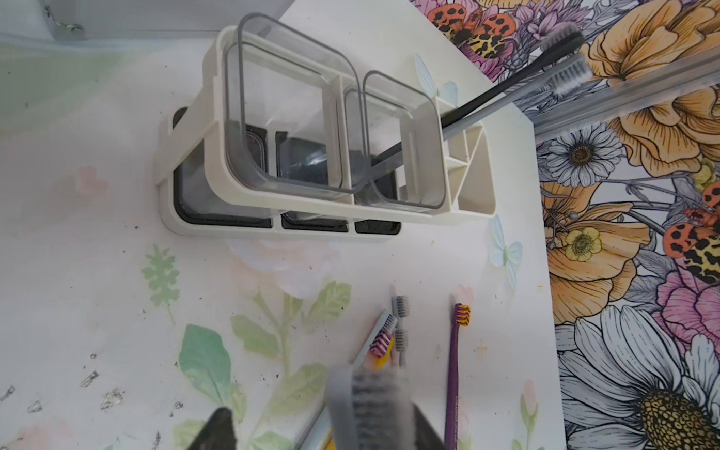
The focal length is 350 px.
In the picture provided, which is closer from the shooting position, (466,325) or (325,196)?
(325,196)

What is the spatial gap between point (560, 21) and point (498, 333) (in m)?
0.442

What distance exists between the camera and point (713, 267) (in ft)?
1.935

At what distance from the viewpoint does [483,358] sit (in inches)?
18.38

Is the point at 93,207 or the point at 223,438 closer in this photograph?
the point at 223,438

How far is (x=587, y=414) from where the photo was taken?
652 mm

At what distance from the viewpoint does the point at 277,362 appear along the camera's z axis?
0.834 feet

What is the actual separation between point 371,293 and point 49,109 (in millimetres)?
276

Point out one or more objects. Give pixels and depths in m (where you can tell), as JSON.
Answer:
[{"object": "holder", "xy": [317, 146]}, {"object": "table", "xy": [49, 252], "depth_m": 0.169}]

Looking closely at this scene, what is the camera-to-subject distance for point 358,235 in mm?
316

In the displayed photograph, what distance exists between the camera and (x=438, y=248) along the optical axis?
437 millimetres

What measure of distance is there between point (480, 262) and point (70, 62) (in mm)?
484

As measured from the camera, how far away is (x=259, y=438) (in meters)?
0.234

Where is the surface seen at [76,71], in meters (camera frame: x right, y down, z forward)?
(-0.171, -0.087, 0.192)

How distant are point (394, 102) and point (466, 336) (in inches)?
12.34

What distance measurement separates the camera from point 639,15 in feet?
1.827

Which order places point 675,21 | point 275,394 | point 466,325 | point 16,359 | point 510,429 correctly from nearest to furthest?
1. point 16,359
2. point 275,394
3. point 466,325
4. point 510,429
5. point 675,21

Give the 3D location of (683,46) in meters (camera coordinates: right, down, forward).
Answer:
(0.504, -0.264, 0.618)
